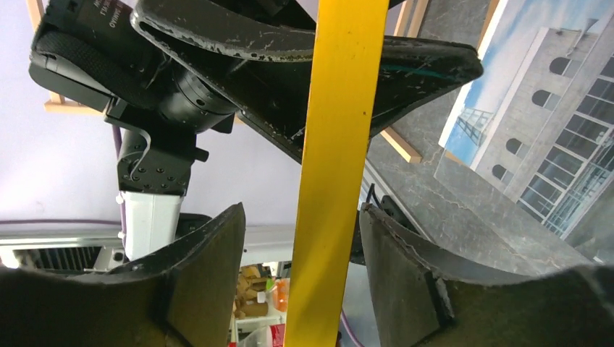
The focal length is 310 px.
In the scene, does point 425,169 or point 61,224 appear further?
point 61,224

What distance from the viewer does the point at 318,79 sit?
3.46 inches

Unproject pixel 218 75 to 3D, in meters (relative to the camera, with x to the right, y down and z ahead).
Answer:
(-0.035, -0.040, 0.126)

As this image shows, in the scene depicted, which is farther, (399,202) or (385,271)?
(399,202)

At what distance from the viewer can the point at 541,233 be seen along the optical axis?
34.2 cm

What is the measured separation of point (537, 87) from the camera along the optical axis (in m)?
0.349

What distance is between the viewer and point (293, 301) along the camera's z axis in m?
0.104

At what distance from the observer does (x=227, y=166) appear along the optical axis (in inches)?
30.05

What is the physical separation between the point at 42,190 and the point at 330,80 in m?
0.867

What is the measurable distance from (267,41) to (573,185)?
0.349 m

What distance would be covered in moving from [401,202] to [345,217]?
538mm

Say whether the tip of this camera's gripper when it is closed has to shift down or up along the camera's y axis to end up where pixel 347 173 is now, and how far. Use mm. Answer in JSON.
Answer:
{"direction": "up", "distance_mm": 17}

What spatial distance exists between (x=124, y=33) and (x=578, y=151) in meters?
0.402

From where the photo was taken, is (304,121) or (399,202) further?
(399,202)

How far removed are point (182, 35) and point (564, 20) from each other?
0.396 m

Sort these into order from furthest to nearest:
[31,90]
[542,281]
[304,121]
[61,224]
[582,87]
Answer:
[61,224] → [31,90] → [582,87] → [304,121] → [542,281]

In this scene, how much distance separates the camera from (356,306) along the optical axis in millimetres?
695

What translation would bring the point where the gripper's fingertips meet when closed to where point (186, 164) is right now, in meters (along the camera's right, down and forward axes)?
(-0.097, -0.025, 0.109)

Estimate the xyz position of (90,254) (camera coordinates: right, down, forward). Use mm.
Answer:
(-564, 209, 813)

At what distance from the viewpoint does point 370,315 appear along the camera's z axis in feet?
2.090

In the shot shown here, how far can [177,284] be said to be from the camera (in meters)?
0.069

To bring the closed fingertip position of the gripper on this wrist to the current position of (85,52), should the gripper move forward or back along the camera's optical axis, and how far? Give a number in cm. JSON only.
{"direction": "forward", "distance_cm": 2.8}

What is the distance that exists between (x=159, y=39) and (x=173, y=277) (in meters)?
0.087

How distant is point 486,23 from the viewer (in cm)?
41.8

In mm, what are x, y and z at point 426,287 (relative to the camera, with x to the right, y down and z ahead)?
(27, 25, 68)

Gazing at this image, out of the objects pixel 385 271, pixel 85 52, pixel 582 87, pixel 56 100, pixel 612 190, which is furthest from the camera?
pixel 56 100

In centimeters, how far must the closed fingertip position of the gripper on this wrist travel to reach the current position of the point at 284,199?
71.6
